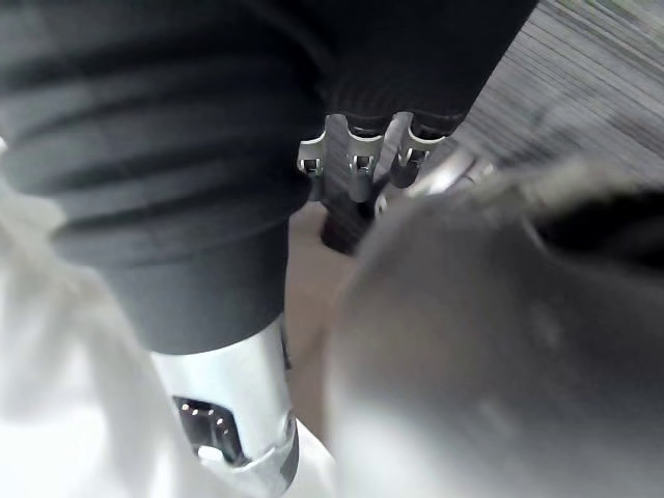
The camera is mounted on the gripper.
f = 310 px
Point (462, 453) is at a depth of 14.6 cm.
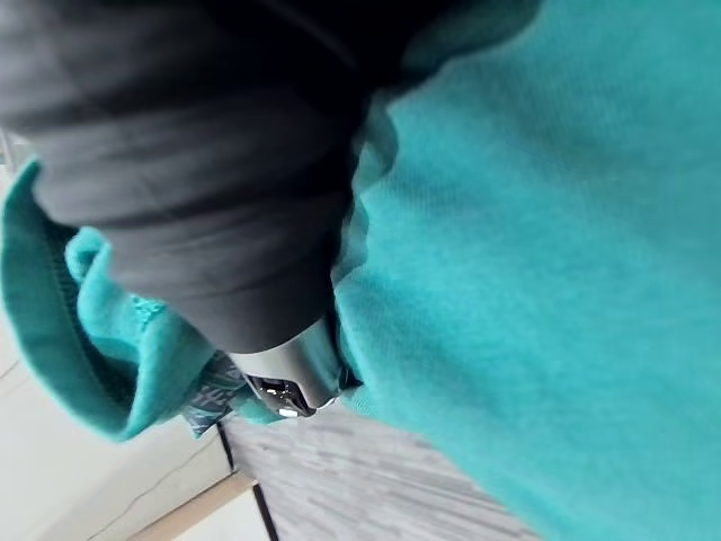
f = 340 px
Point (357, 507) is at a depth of 132.3 cm.
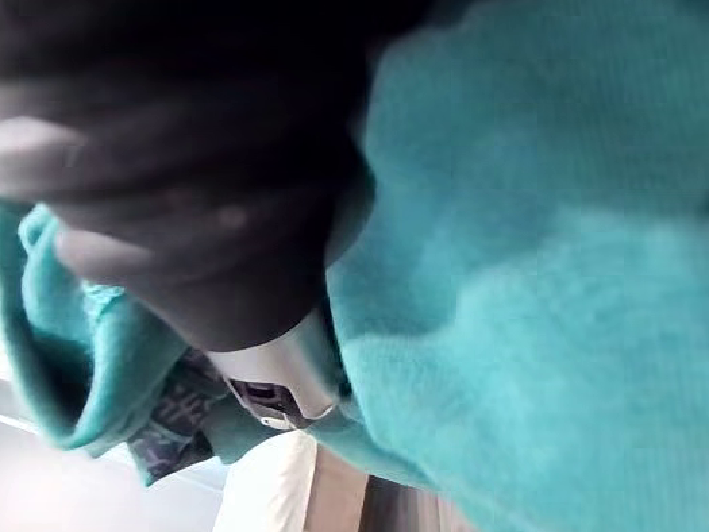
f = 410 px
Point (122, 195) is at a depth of 6.3 cm.
